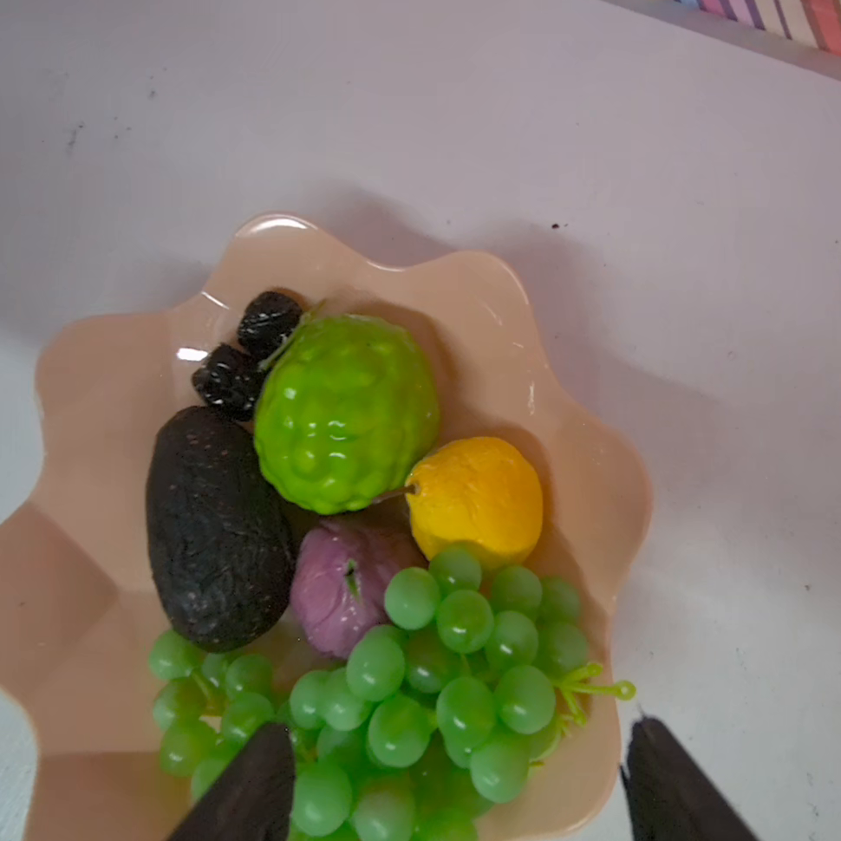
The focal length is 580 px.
Input: In a mirror-image copy of this picture, where would the avocado be relative to the bumpy green ball: right or left?
Output: Right.
Input: After releasing the bumpy green ball, which way in the camera image should the wrist move to get to the avocado, left or right?
Output: Left.
Input: To lose sight of the fruit bowl at (50, 597) as quickly as possible by panning, which way should the camera go, left or right?
Output: Right.
Input: If the fruit bowl at (50, 597) swapped spots with whatever lies at the centre of the frame, would the centre item head left or right?
Output: Left.
